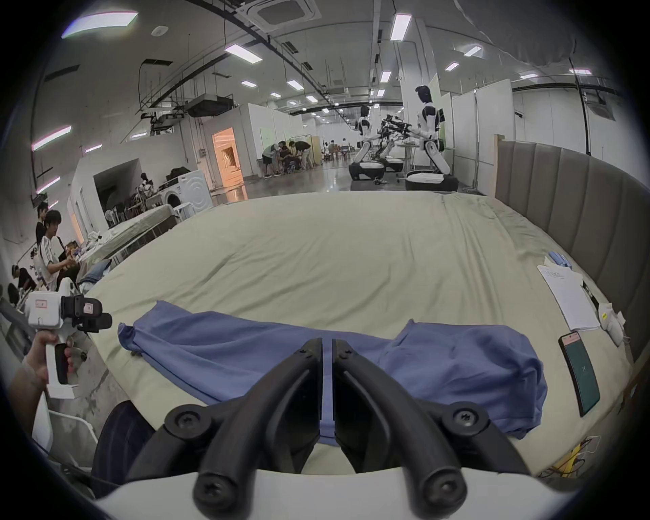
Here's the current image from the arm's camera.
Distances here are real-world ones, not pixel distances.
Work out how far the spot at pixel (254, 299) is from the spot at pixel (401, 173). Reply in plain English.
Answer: I get 498.3 centimetres.
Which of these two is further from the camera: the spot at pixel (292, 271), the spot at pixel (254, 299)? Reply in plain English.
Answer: The farther one is the spot at pixel (292, 271).
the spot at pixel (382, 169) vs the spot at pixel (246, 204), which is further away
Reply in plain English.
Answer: The spot at pixel (382, 169) is farther.
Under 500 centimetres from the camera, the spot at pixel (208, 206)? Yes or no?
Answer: yes
